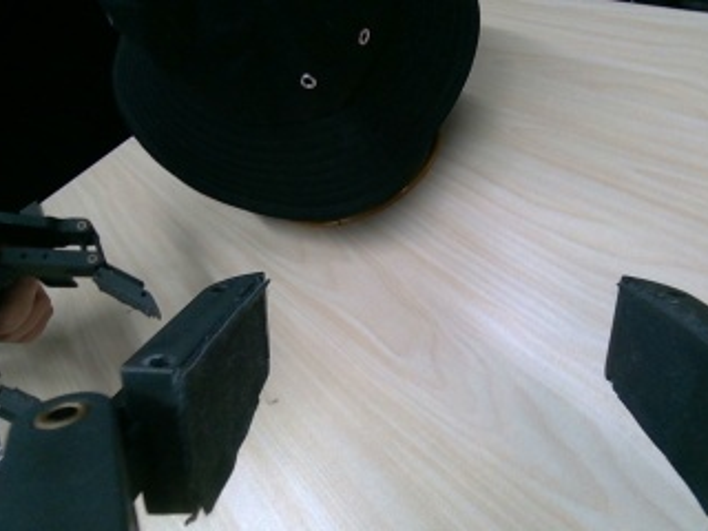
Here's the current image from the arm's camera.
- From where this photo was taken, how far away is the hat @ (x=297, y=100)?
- approx. 0.265 meters
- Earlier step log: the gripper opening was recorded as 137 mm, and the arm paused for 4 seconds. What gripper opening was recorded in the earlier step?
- 137 mm
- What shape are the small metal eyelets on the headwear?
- The eyelets are small rings that appear round to oval.
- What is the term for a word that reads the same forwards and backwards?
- Such a word is called a palindrome.
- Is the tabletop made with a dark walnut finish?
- No, it has a pale wood finish.
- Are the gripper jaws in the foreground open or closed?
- The gripper jaws are open, with a wide gap between them.
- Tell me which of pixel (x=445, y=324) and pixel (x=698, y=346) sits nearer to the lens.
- pixel (x=698, y=346)
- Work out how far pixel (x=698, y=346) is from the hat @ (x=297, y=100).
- approx. 0.236 meters
